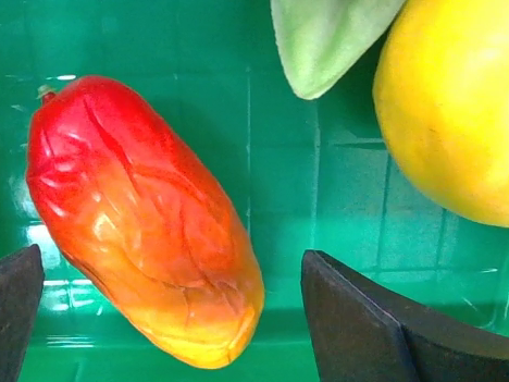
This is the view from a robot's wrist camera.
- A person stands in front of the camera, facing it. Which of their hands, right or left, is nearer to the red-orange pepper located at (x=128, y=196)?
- Right
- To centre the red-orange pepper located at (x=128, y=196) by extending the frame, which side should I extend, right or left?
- Left
